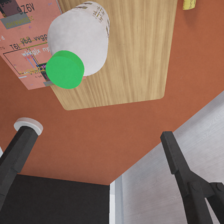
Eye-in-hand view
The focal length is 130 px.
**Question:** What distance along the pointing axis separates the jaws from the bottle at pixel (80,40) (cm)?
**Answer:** About 6.6 cm.

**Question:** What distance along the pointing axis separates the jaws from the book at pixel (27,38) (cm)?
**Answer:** About 21.8 cm.

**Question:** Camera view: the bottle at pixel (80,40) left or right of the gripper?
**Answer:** Left.

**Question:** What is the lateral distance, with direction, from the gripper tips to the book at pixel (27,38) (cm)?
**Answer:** Left: 15.9 cm.

